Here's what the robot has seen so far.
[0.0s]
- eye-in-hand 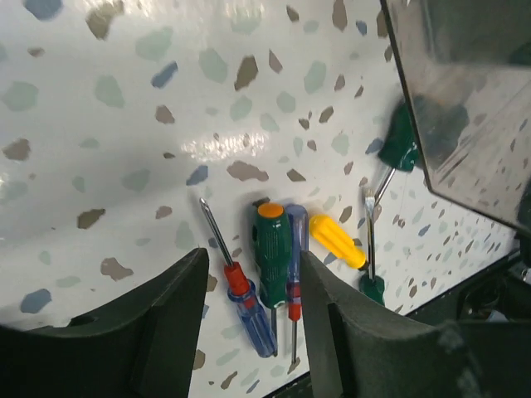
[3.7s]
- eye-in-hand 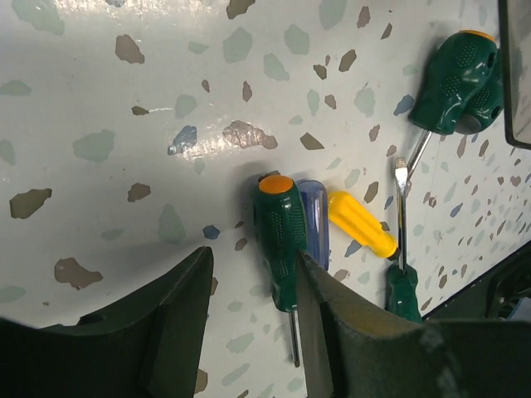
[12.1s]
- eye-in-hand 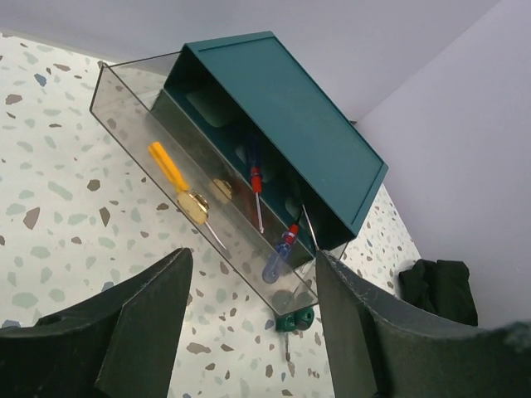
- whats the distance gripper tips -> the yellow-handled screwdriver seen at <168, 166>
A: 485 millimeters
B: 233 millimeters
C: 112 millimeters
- B
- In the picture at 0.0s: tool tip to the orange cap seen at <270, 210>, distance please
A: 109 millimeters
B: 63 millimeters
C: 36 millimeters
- B
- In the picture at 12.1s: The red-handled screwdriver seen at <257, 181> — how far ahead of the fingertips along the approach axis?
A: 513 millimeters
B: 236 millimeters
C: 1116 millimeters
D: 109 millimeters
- B
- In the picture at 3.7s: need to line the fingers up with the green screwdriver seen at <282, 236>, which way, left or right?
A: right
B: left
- A
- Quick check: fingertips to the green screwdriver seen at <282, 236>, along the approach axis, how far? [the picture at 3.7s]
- 13 millimeters.
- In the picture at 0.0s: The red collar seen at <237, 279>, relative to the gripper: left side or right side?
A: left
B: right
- A
